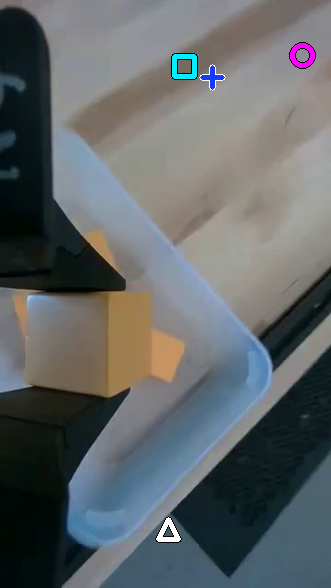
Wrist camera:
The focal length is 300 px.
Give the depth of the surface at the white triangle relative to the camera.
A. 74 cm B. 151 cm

A.

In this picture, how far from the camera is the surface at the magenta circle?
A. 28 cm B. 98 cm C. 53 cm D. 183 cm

A.

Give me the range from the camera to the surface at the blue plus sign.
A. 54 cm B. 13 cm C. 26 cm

C.

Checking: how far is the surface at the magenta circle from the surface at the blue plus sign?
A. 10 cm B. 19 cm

A.

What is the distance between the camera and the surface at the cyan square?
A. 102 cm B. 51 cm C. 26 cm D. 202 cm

C.

